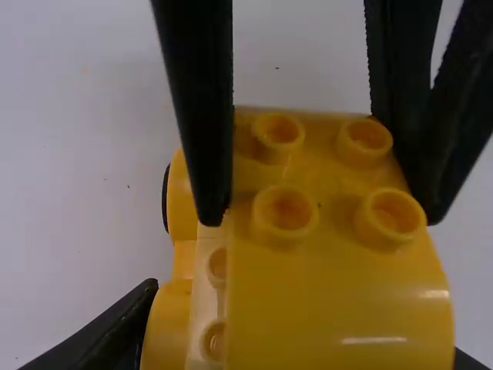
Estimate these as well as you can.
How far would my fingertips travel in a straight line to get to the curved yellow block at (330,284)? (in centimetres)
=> 5.5
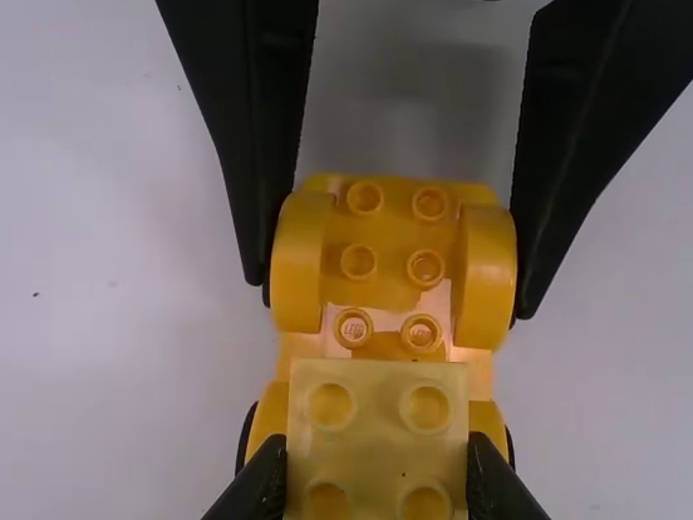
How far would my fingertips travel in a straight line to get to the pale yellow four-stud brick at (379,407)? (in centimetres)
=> 1.5
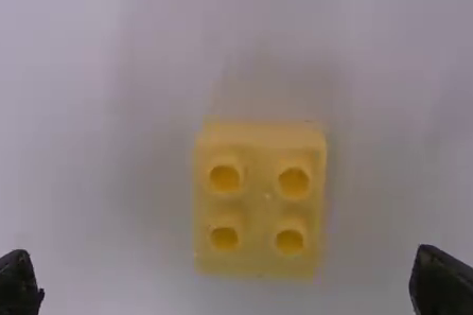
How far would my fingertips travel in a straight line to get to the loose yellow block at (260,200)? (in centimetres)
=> 1.8
